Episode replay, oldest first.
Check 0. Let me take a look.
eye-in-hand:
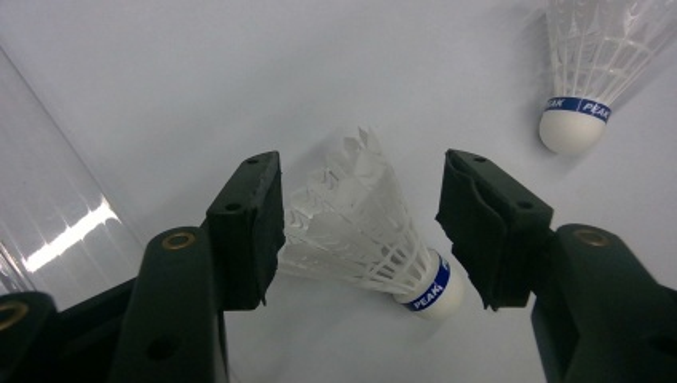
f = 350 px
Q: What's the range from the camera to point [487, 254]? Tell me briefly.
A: 8.3 centimeters or so.
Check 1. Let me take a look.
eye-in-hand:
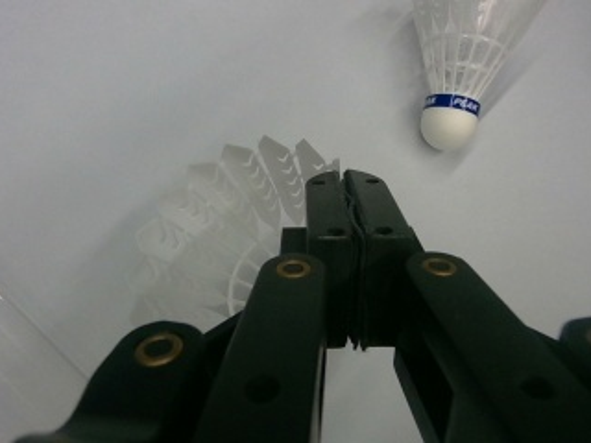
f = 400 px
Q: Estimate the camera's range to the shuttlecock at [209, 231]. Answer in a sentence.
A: The shuttlecock at [209, 231] sits about 17.5 centimeters away.
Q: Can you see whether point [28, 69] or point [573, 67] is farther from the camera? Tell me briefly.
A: Looks like point [573, 67].
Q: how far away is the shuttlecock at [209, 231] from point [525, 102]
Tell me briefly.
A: Just about 18.4 centimeters.
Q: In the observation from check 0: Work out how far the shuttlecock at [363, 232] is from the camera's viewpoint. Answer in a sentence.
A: The shuttlecock at [363, 232] sits about 11.3 centimeters away.
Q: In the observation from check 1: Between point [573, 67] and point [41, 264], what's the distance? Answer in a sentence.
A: They're about 29.3 centimeters apart.
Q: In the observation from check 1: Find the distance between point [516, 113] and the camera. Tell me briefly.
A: Roughly 21.4 centimeters.
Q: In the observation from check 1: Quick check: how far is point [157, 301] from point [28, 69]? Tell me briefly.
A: Roughly 11.7 centimeters in a straight line.
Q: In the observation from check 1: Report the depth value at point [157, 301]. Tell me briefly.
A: Approximately 16.7 centimeters.
